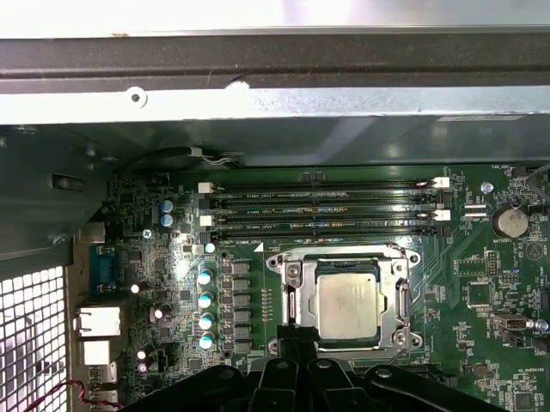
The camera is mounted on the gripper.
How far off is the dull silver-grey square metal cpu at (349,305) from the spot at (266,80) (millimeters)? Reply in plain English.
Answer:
The real-world distance between the spot at (266,80) and the dull silver-grey square metal cpu at (349,305) is approximately 175 millimeters.
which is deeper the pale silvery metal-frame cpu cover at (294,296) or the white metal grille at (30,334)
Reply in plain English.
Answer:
Seen from the camera, of the pale silvery metal-frame cpu cover at (294,296) and the white metal grille at (30,334) the further one is the pale silvery metal-frame cpu cover.
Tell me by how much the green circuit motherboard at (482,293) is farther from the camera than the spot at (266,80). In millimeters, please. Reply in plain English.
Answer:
With the spot at (266,80) set to zero depth, the green circuit motherboard at (482,293) sits at 152 millimeters.
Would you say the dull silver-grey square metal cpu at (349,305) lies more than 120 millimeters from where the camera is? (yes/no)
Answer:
Yes
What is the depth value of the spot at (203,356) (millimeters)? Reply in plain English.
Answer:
The range from the camera to the spot at (203,356) is 224 millimeters.
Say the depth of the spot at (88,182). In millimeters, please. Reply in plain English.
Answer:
The estimated depth of the spot at (88,182) from the camera is 161 millimeters.
